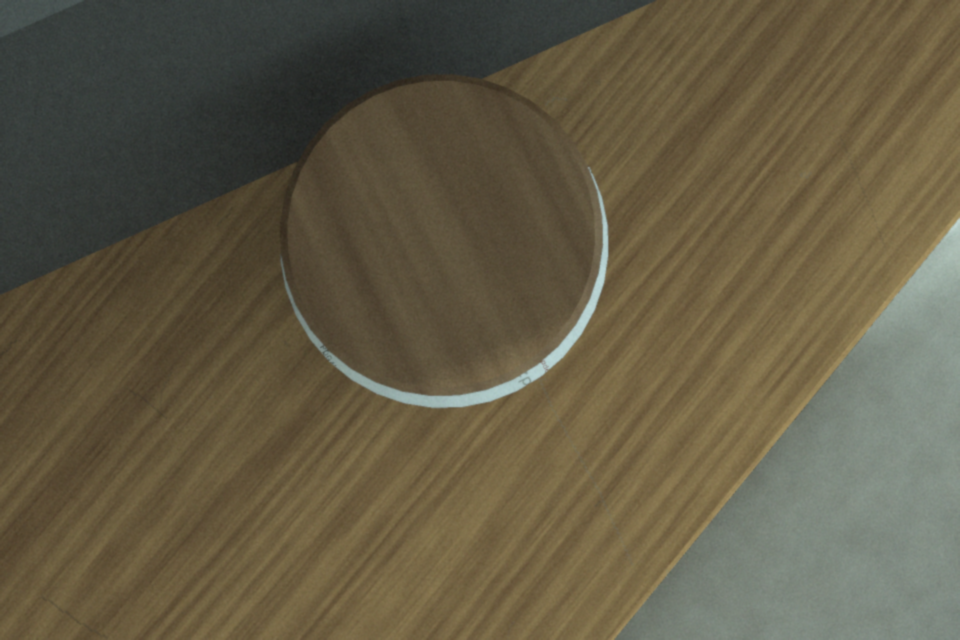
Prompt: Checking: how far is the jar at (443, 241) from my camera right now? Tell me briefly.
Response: Roughly 25.1 cm.

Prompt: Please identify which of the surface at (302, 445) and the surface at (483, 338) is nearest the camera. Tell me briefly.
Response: The surface at (483, 338), by the look of it.

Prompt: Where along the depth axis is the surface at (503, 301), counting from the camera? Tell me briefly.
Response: Roughly 25.0 cm from the viewpoint.

